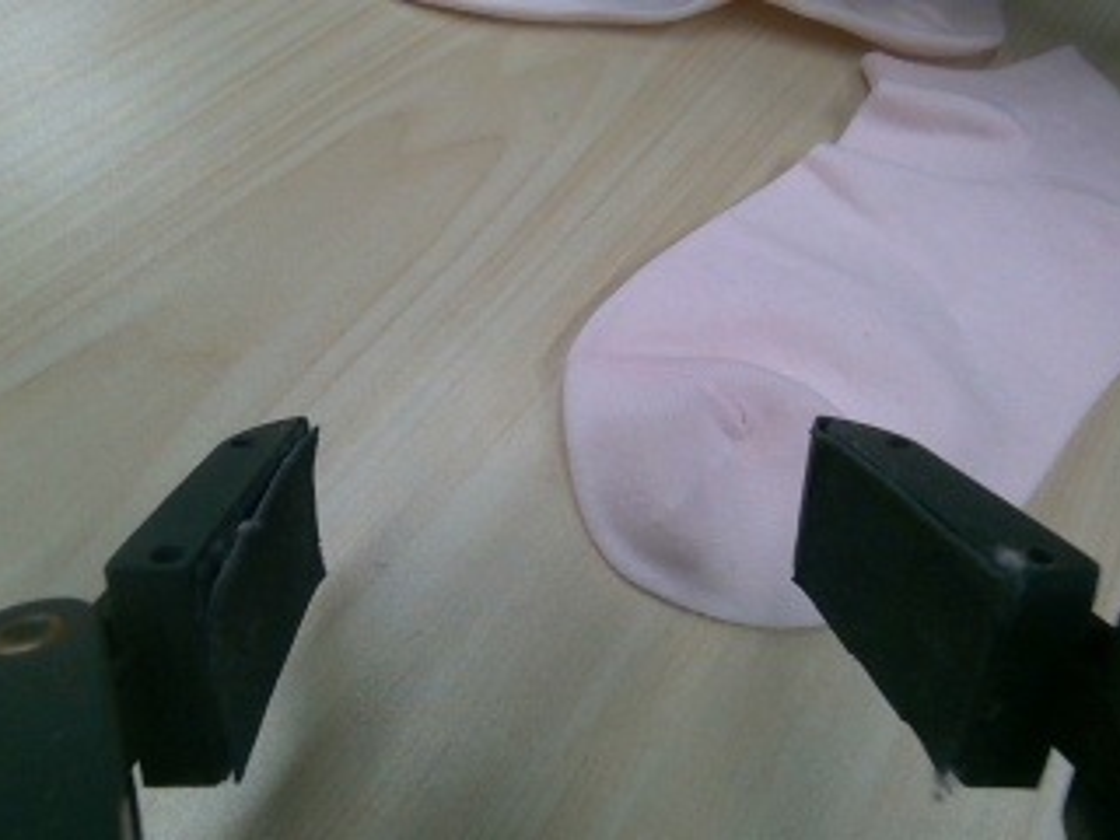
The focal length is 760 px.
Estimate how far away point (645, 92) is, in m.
0.19
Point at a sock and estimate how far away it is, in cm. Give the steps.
Pixel: (929, 292)
Edges: (760, 194), (1031, 491)
Apparent span = sqrt((1031 - 760)^2 + (491 - 194)^2) = 402 px
Real span: about 8.2 cm
Depth = focal length * real span / apparent span = 760 * 8.2 / 402 = 15.5 cm
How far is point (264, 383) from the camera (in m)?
0.14
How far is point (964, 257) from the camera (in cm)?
17.2
